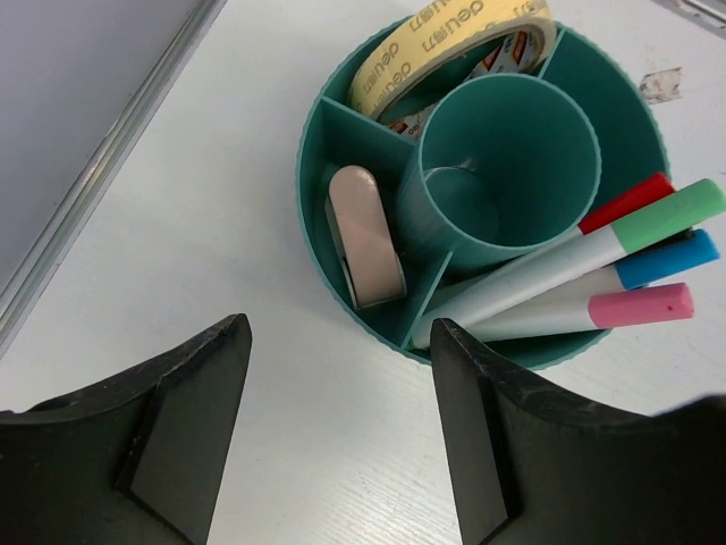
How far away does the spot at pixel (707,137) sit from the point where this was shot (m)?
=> Somewhere near 0.279 meters.
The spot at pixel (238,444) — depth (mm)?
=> I'd say 251 millimeters.
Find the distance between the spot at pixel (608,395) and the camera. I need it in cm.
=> The spot at pixel (608,395) sits about 26.1 centimeters away.
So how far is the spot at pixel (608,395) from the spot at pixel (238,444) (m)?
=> Best guess: 0.217 meters.
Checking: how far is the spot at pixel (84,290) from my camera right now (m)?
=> Approximately 0.257 meters.
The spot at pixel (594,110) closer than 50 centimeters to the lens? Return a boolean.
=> true
